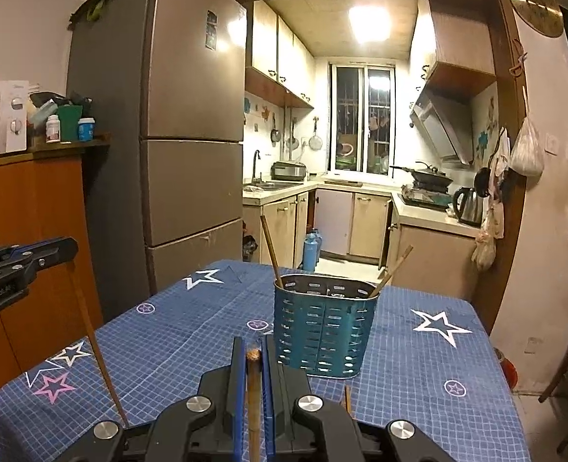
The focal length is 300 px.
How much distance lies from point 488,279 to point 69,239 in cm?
166.0

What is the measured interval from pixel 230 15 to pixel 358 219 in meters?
2.329

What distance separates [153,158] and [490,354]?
102.2cm

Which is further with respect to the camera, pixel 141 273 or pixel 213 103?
pixel 213 103

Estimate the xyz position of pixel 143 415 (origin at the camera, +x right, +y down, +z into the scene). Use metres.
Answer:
(-0.182, 0.240, 0.311)

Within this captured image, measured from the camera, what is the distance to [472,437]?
0.919 feet

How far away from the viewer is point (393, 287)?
0.780 metres

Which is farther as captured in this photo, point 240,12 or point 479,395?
point 240,12

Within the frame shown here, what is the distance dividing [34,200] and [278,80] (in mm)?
2019

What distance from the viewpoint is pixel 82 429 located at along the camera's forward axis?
0.843ft

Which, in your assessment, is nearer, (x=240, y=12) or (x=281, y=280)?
(x=281, y=280)

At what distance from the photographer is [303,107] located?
3.280m

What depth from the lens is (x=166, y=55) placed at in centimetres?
80.7

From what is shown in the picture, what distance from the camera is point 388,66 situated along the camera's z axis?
3.015m

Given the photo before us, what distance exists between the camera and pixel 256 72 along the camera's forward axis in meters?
1.915

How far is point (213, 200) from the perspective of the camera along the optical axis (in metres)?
1.168

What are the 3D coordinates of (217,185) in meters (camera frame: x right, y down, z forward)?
(-0.260, -0.185, 1.179)
